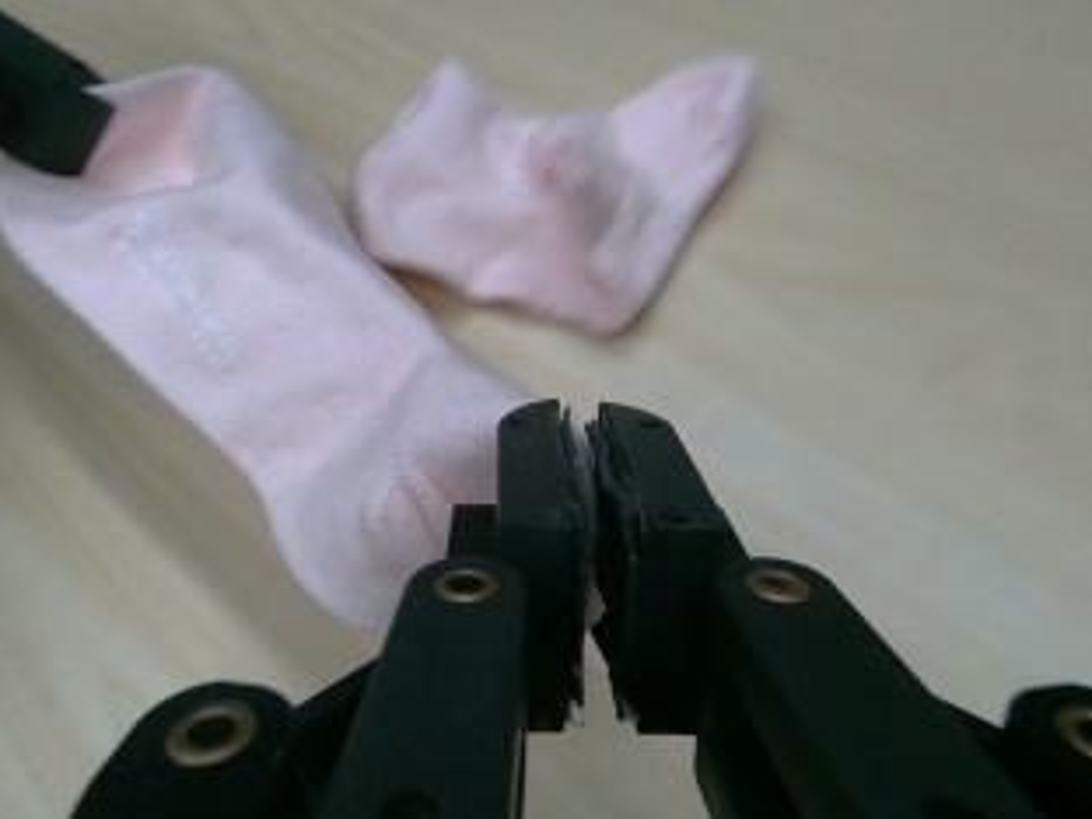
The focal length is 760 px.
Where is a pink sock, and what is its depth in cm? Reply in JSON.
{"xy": [190, 250], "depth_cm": 14.8}
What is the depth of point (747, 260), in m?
0.199
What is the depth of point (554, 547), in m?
0.074
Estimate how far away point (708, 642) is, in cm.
7.1
